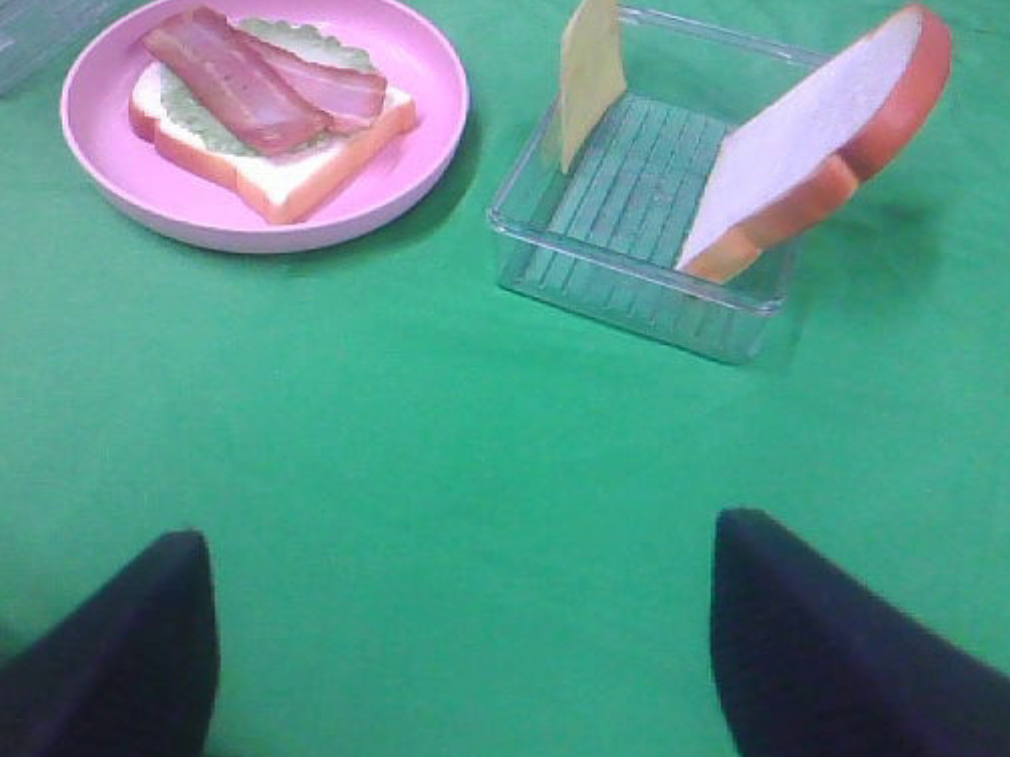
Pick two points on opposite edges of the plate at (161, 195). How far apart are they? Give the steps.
True span: about 20.1 cm
Edge pixels: (61, 114), (466, 114)
Apparent span = 466 - 61 = 405 px
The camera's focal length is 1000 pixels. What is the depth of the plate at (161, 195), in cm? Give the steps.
Distance = focal length * true span / apparent span = 1000 * 20.1 / 405 = 49.6 cm
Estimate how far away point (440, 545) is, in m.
0.388
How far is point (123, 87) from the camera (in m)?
0.539
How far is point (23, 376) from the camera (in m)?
0.430
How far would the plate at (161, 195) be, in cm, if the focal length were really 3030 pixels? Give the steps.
Distance = focal length * true span / apparent span = 3030 * 20.1 / 405 = 150.4 cm
